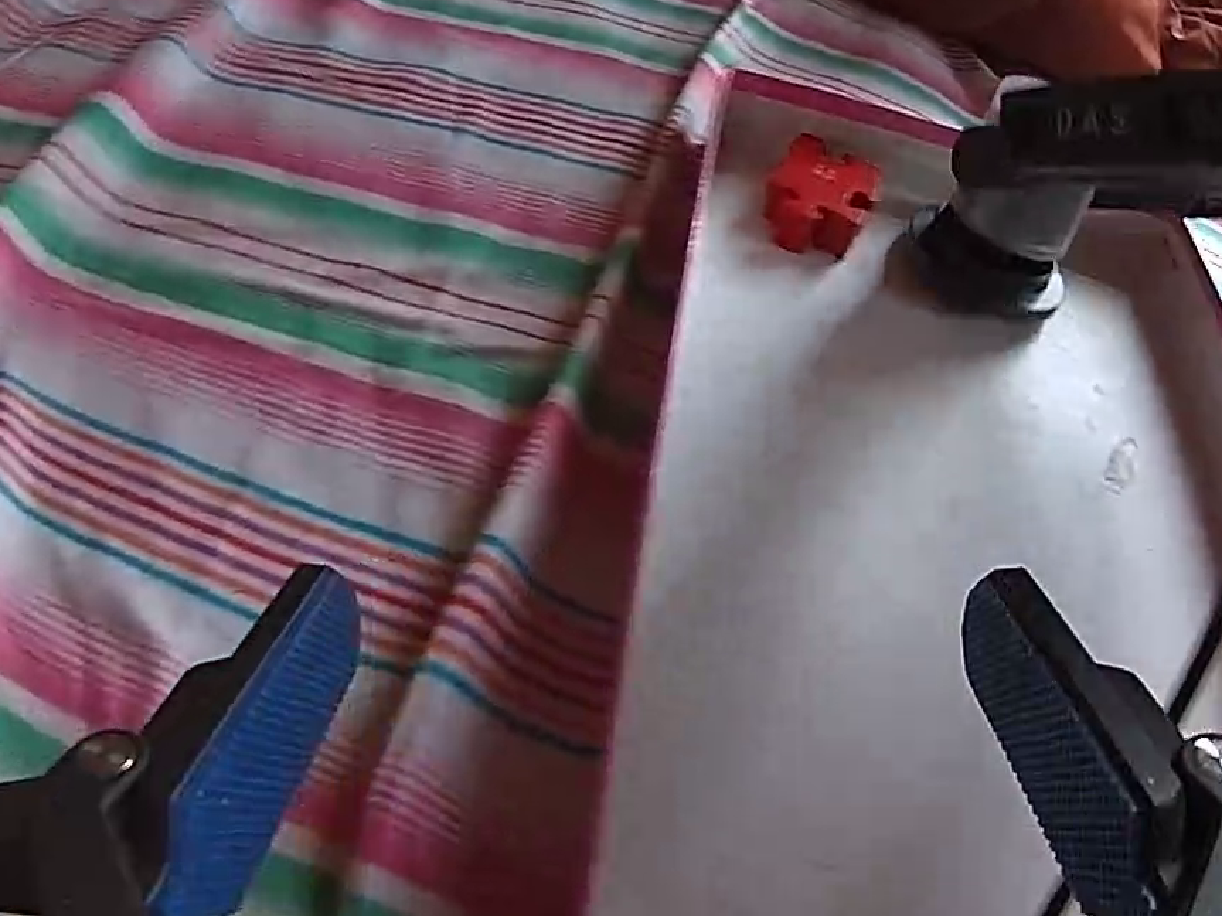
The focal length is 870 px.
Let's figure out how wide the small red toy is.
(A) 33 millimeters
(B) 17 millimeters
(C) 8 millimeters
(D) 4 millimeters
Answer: (A)
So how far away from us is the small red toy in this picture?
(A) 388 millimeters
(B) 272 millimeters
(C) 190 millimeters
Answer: (B)
